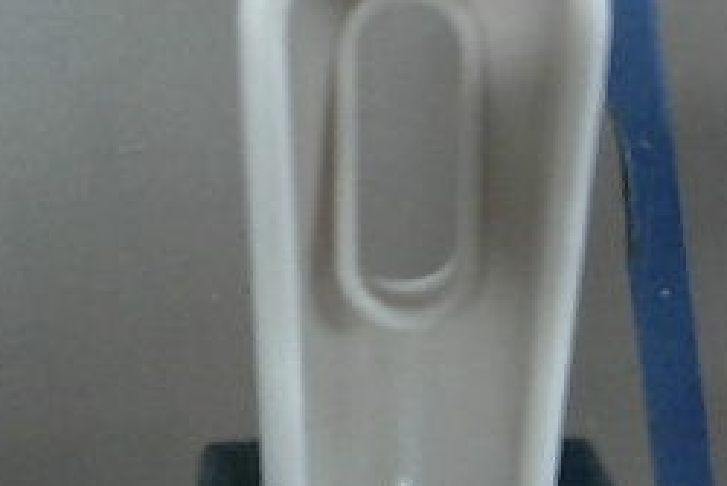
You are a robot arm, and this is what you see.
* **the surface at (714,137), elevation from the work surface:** 0 centimeters
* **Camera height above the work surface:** 23 centimeters
